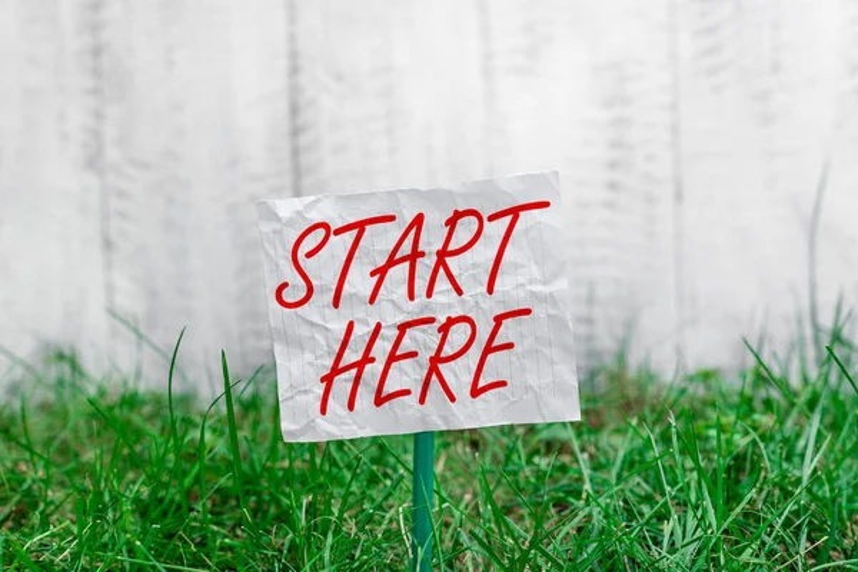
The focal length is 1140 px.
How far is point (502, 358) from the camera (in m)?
0.44
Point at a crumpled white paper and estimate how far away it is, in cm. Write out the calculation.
Location: (392, 306)
Opposite edges: (272, 321), (569, 301)
Apparent size = sqrt((569 - 272)^2 + (321 - 301)^2) = 298 px
True size ≈ 11.5 cm
Distance = focal length * true size / apparent size = 1140 * 11.5 / 298 = 44.0 cm
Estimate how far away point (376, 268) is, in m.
0.44
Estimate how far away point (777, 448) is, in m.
0.54
